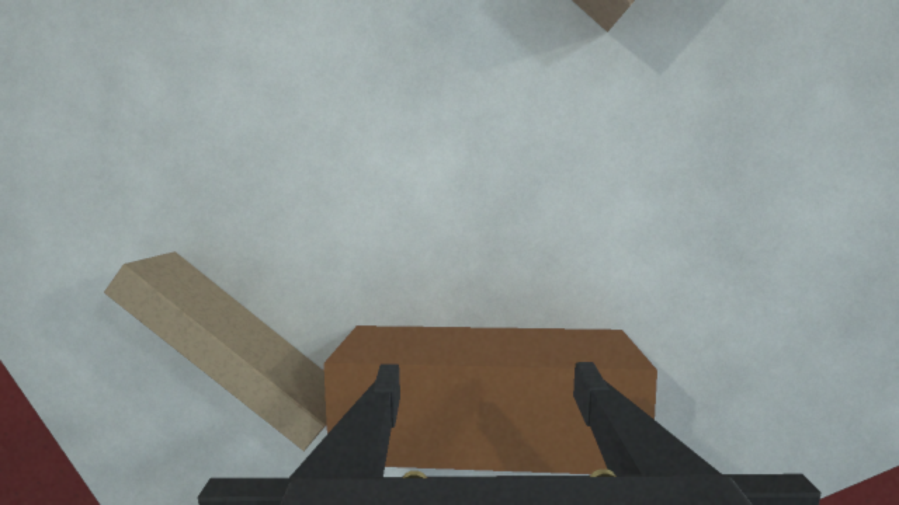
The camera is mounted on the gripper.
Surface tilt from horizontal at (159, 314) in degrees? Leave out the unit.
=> 0
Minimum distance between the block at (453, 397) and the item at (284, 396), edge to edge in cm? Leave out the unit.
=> 0.5
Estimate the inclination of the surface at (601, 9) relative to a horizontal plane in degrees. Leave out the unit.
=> 90
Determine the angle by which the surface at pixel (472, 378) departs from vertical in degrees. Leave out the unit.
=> 90
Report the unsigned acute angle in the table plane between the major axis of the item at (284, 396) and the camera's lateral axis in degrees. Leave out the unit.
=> 39
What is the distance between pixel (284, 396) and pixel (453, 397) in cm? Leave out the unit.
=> 7.3
